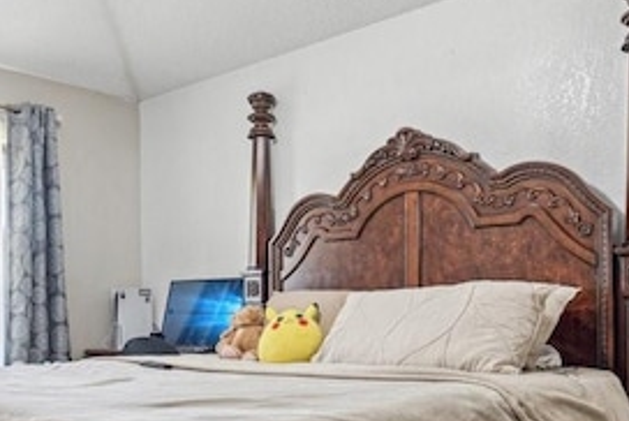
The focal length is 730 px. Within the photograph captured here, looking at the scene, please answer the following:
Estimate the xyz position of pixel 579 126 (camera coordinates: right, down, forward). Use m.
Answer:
(1.03, -0.32, 3.08)

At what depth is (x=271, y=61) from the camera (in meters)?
4.20

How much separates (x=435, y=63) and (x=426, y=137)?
14.4 inches

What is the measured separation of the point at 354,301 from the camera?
10.0 feet

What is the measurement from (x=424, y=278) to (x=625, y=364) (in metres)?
0.88

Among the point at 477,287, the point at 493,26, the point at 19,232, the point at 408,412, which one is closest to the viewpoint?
the point at 408,412

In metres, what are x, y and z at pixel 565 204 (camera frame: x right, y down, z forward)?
(0.95, -0.01, 2.96)

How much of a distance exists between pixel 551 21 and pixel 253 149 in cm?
164

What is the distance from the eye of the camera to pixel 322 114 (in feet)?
12.9

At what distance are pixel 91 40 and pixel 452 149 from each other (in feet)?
6.42

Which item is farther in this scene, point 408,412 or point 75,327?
point 75,327

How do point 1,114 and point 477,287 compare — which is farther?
point 1,114

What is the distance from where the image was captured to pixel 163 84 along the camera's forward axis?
15.1 ft

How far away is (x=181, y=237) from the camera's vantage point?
4570mm

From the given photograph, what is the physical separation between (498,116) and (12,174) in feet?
8.63

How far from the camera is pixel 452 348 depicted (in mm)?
2541

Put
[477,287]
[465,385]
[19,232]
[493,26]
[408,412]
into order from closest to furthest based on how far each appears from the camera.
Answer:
1. [408,412]
2. [465,385]
3. [477,287]
4. [493,26]
5. [19,232]

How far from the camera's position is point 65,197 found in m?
4.40

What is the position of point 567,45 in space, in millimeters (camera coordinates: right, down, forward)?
(996, -648, 3136)

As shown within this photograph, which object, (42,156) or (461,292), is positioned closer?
(461,292)

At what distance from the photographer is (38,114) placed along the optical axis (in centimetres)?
418

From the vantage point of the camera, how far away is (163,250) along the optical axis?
4.67 meters

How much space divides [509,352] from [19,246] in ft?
9.06
